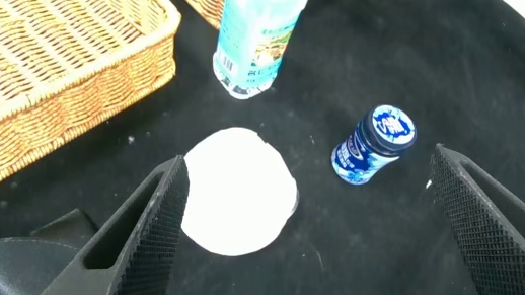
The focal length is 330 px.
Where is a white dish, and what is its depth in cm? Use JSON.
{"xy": [239, 192], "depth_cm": 27.2}
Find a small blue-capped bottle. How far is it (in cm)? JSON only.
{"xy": [375, 146], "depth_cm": 28.2}
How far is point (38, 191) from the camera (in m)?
0.246
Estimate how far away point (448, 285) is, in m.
0.323
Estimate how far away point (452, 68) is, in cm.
48.0
